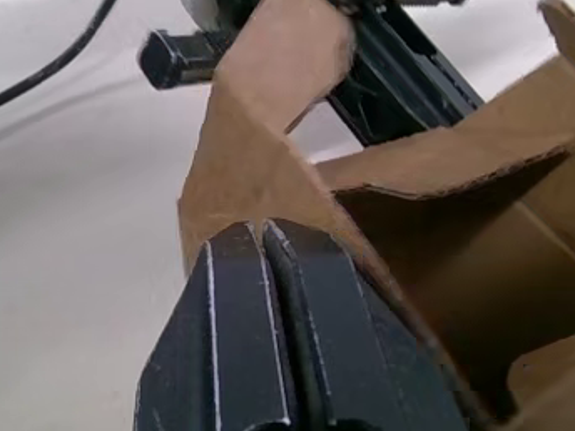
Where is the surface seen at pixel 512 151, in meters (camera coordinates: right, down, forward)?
(0.042, -0.012, 0.128)

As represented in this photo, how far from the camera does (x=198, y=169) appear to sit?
0.124m

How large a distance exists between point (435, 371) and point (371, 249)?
0.123 ft

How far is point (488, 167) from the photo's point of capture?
0.126 meters

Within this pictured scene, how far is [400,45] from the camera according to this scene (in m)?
0.174

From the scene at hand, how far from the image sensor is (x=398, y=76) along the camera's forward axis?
170 mm

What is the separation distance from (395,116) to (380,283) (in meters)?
0.083

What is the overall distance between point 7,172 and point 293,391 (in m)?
0.206

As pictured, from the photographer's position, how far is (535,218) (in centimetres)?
13.2

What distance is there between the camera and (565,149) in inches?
4.92

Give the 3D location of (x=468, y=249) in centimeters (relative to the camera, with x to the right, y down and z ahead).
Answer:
(3.6, 0.7, 13.6)

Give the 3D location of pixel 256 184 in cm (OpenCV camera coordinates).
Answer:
(-0.5, -0.5, 11.2)

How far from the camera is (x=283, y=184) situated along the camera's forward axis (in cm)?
10.9

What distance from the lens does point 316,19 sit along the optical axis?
0.112 metres

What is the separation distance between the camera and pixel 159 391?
6.2 cm
